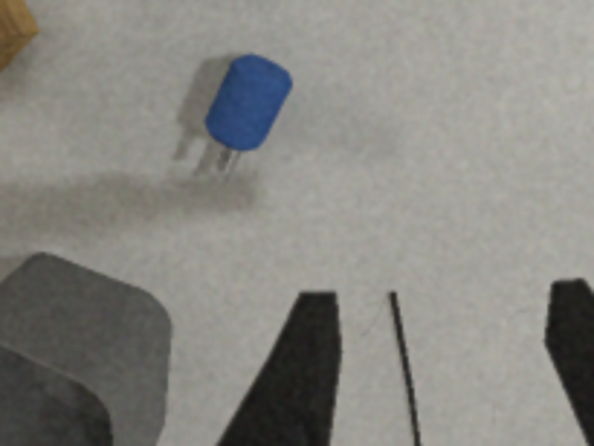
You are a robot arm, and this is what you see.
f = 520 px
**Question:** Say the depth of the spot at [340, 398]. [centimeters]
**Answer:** 28.7cm

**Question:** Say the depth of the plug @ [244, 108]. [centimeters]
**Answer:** 19.3cm

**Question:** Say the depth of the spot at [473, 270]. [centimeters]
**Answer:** 24.1cm

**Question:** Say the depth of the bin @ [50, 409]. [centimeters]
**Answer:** 32.3cm

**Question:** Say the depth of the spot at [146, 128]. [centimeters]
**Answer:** 24.0cm

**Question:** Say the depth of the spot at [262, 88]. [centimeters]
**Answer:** 18.9cm

